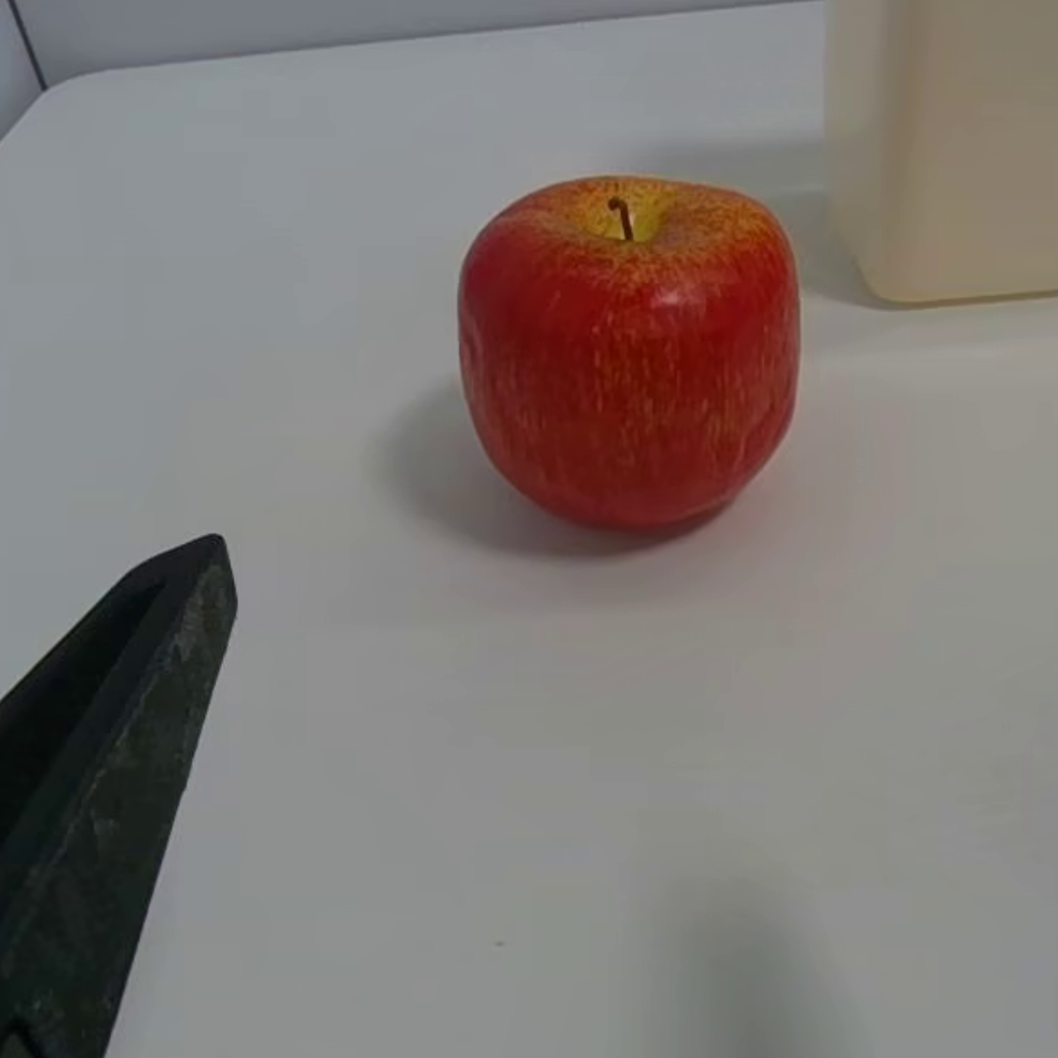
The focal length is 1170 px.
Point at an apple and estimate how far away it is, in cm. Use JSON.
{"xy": [626, 273], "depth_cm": 22.8}
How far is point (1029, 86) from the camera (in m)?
0.29
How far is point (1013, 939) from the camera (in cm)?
18.9
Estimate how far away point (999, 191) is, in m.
0.32
